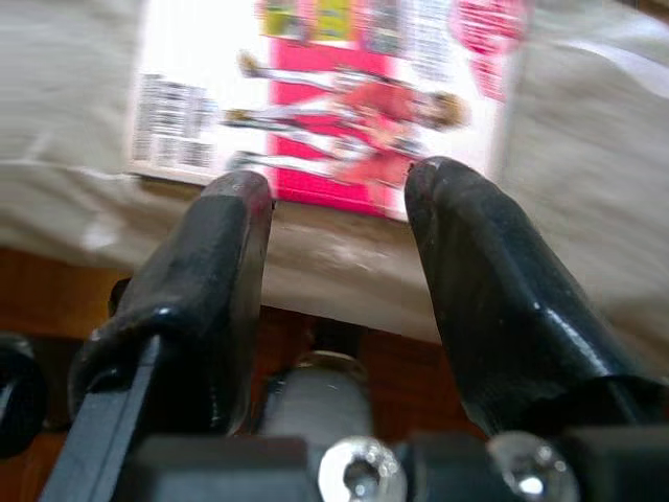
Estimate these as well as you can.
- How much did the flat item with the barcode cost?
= Can't tell from the photo.
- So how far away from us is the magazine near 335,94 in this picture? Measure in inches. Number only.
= 9.1
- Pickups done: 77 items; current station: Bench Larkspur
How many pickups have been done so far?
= 77 items have been picked up so far.
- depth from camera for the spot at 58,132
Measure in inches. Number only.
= 9.9
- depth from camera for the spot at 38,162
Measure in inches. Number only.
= 10.1
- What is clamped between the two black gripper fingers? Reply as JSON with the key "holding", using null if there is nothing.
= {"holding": null}
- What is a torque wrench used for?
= It is used to tighten a bolt or nut to a set amount of torque.
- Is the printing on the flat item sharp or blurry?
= Blurry.
